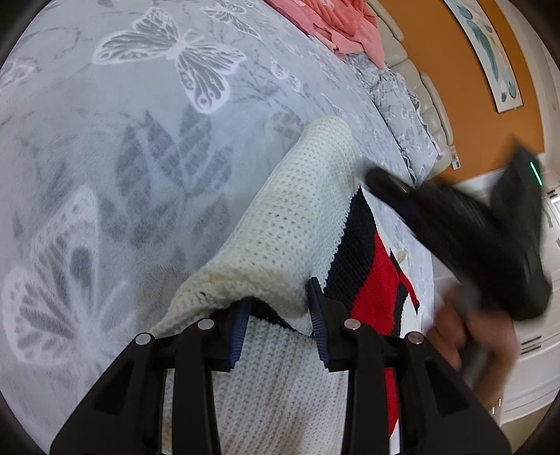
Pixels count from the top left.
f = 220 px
- what is distance of the point at [169, 286] to the camera
[inches]
- ~3.6 inches
- I want to know how far the point at [193, 193] is from the camera. [inches]
- ~4.5 inches
- How far is the point at [254, 392] from me, looking through this camera, in inches?
- ~3.7 inches
